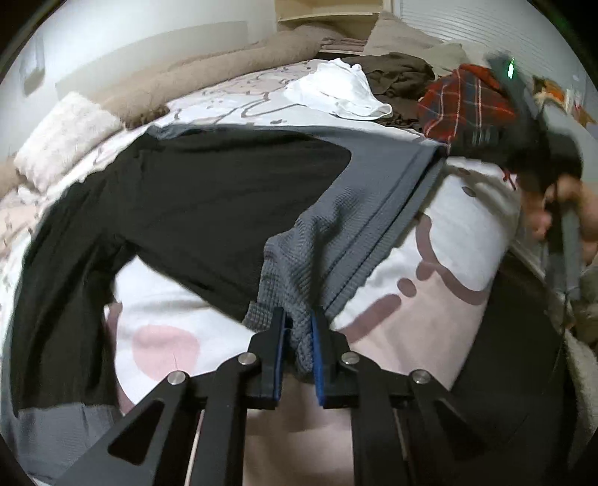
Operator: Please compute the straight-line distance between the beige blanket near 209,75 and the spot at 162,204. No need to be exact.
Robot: 96 cm.
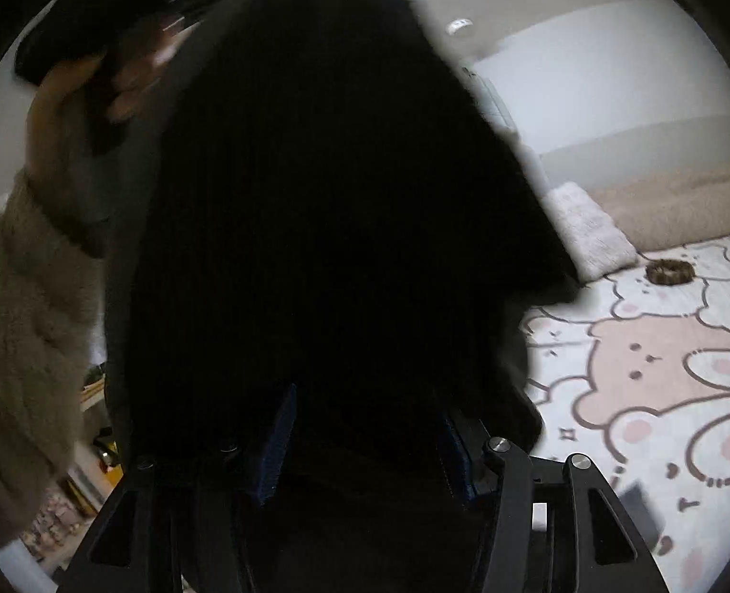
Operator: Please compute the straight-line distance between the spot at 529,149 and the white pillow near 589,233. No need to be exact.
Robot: 58 cm.
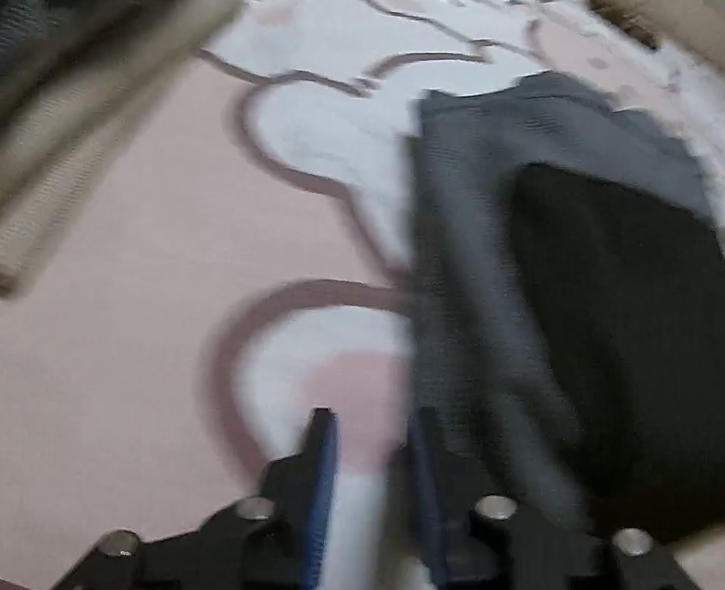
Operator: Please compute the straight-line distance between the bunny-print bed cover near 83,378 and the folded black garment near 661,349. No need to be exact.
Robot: 19 cm.
